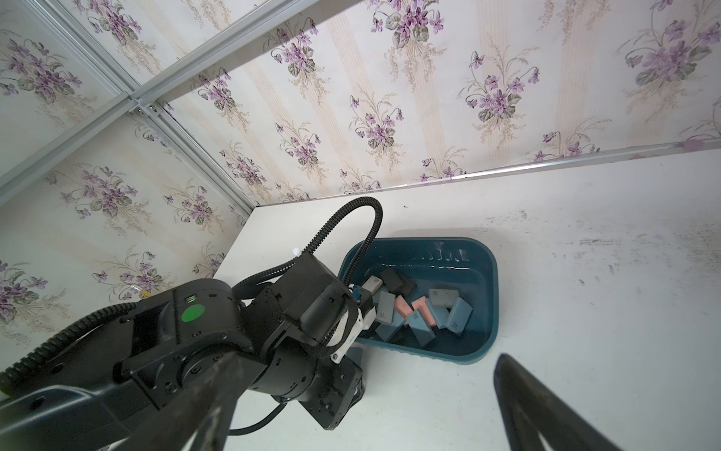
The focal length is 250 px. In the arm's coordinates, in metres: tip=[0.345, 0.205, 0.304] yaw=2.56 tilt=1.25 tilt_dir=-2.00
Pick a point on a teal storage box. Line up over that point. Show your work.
Teal storage box: pixel (483, 268)
Spot straight below the gripper: (468, 444)
Offset right in the image ≈ 0.074 m
Offset up in the image ≈ 0.188 m
Image right, in the arm's axes = (cos(yaw), sin(yaw)) = (cos(2.56), sin(2.56)) = (-0.836, 0.549)
Image up, in the arm's axes = (-sin(yaw), cos(yaw)) = (-0.549, -0.836)
Move = offset right * image right + offset up * image up = 0.074 * (-0.836, 0.549) + 0.188 * (-0.549, -0.836) = (-0.165, -0.117) m
Target = tip + move = (0.345, 0.205) + (-0.165, -0.117) = (0.180, 0.088) m
Distance to move = sqrt((-0.165)^2 + (-0.117)^2) = 0.202 m
Lined up before moving (within 0.02 m)? 0.202 >= 0.02, so no
